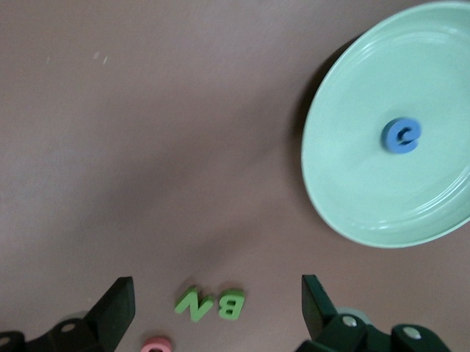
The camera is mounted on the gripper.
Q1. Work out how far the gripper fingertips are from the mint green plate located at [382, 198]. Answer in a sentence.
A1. The Euclidean distance from the gripper fingertips to the mint green plate is 18 cm.

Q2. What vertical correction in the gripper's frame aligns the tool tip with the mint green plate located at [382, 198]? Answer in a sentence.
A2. For the arm to point straight at the mint green plate located at [382, 198], its up/down shift in the end effector's frame is 3 cm up.

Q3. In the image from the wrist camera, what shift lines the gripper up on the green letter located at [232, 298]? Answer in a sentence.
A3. The in-plane displacement between the gripper axis and the green letter located at [232, 298] amounts to 1 cm to the right and 8 cm down.

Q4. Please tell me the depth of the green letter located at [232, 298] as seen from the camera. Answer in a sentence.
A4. The z-distance from the camera to the green letter located at [232, 298] is 29 cm.

